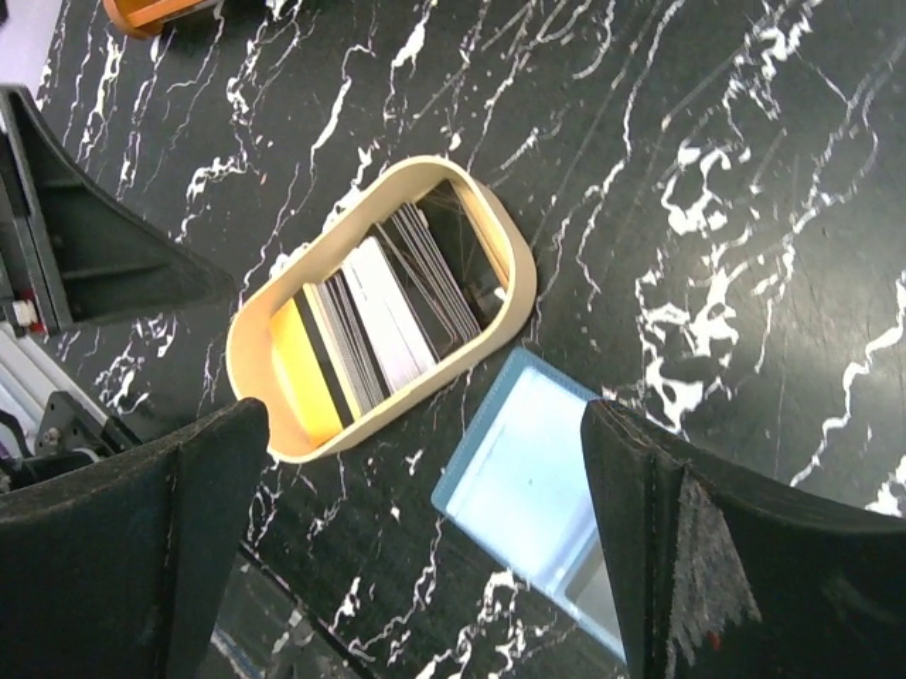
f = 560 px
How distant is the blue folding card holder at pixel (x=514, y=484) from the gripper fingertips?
The separation between the fingertips and the blue folding card holder at pixel (x=514, y=484) measures 15.4 cm.
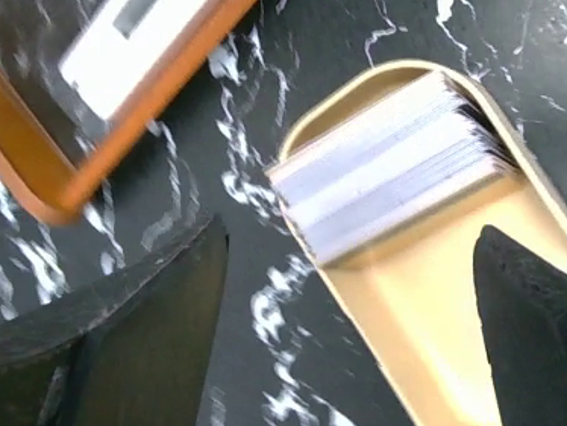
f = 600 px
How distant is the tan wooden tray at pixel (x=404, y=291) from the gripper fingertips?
The separation between the fingertips and the tan wooden tray at pixel (x=404, y=291) measures 15.5 cm.
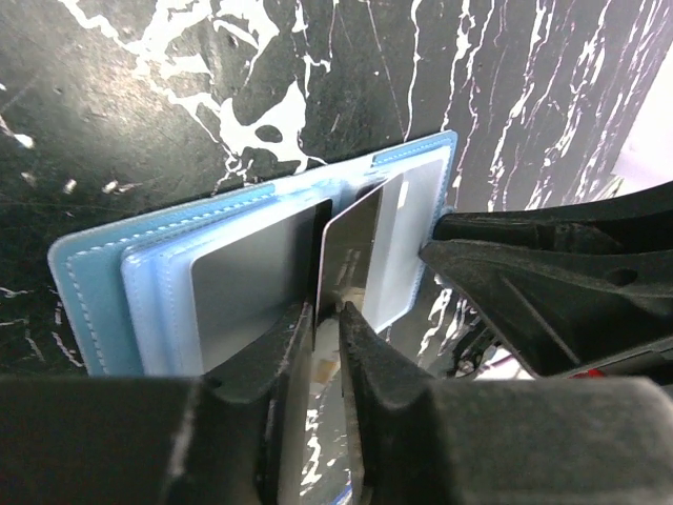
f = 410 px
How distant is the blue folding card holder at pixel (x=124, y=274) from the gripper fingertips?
The separation between the fingertips and the blue folding card holder at pixel (x=124, y=274) measures 7.3 cm.
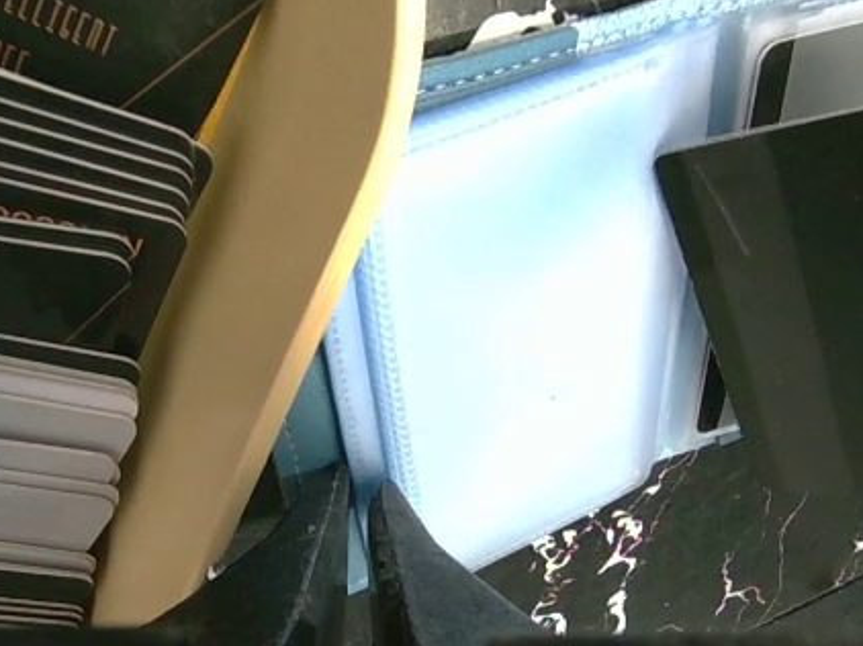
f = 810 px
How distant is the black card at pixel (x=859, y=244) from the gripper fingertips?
The separation between the fingertips and the black card at pixel (x=859, y=244) measures 9.4 cm.
